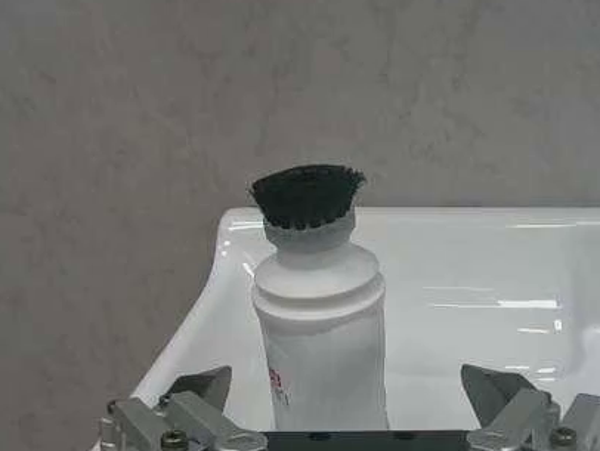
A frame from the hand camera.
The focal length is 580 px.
Operator: Where in the image do you see a black cap, and how far from the camera (in m)? Return JSON.
Robot: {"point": [308, 197], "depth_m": 0.155}
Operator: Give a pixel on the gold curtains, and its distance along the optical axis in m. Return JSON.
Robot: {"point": null, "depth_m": null}
Operator: Which sits in front relative to the camera, the spot at (x=5, y=373) or the spot at (x=553, y=215)? Return JSON.
Robot: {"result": "spot at (x=553, y=215)"}
